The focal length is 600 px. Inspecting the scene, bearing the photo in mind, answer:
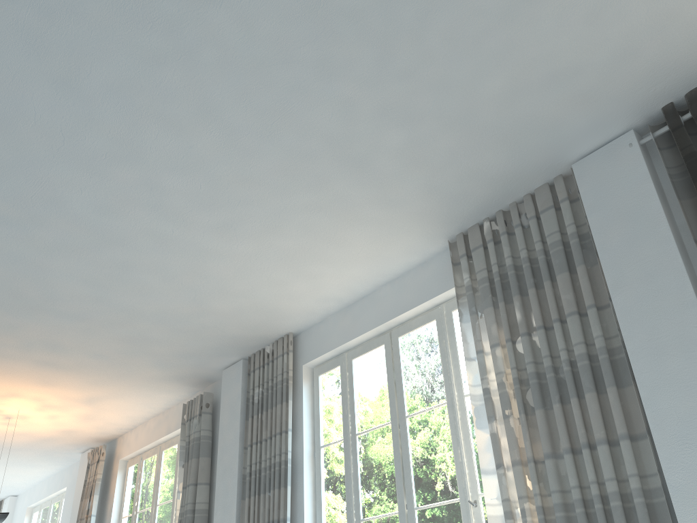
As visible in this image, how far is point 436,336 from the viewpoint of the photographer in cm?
423

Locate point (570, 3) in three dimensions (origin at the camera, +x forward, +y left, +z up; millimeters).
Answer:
(2571, -947, 1133)

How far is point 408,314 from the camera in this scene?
175 inches

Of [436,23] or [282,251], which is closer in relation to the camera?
[436,23]

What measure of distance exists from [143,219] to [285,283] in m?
1.21

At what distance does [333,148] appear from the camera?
3291 millimetres

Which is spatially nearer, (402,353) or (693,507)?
(693,507)

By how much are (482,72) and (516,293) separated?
1329 millimetres

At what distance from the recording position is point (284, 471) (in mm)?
4810

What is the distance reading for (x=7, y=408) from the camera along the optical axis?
6.79 meters

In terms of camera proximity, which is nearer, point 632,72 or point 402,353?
point 632,72

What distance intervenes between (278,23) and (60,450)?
25.6ft

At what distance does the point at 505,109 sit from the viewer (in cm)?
310

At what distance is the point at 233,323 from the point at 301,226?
157 centimetres

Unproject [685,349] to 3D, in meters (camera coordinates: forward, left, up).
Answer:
(2.71, -1.51, -0.36)

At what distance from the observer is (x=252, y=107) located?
3006 millimetres

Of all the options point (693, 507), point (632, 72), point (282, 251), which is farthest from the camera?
point (282, 251)

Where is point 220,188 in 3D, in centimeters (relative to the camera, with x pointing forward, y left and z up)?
(355, 75, 47)

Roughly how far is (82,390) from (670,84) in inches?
236

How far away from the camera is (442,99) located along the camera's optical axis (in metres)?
3.02

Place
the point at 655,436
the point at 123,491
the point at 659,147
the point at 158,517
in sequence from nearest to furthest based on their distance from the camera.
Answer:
the point at 655,436 → the point at 659,147 → the point at 158,517 → the point at 123,491

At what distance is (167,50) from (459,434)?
2.75m

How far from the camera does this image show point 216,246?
4.09 meters
